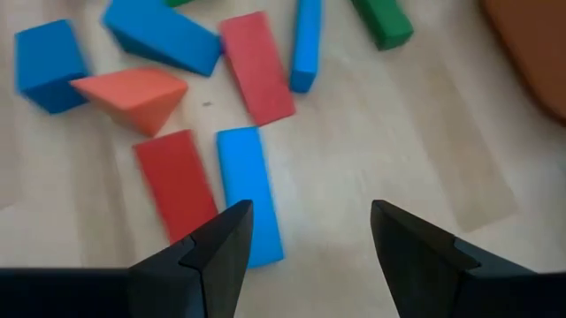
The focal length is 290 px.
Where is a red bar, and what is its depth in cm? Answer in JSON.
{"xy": [177, 180], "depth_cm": 14.9}
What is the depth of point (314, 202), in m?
0.172
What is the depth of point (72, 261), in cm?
14.5
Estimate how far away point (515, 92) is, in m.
0.215
